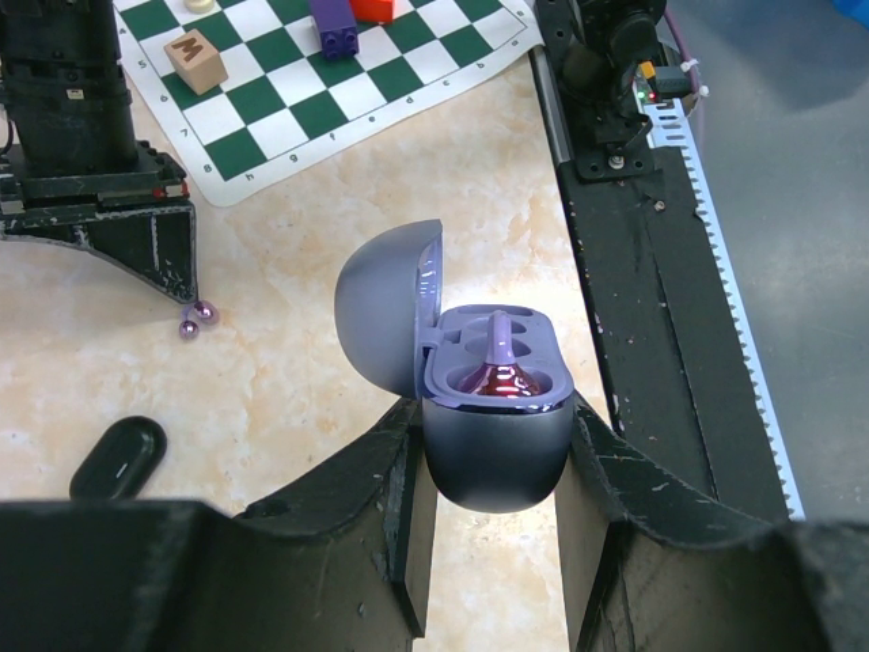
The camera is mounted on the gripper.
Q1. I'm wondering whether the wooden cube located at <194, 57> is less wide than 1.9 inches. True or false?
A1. True.

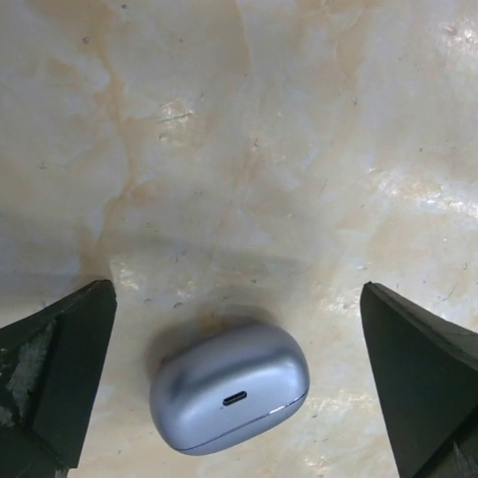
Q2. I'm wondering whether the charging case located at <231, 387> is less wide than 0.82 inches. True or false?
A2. False.

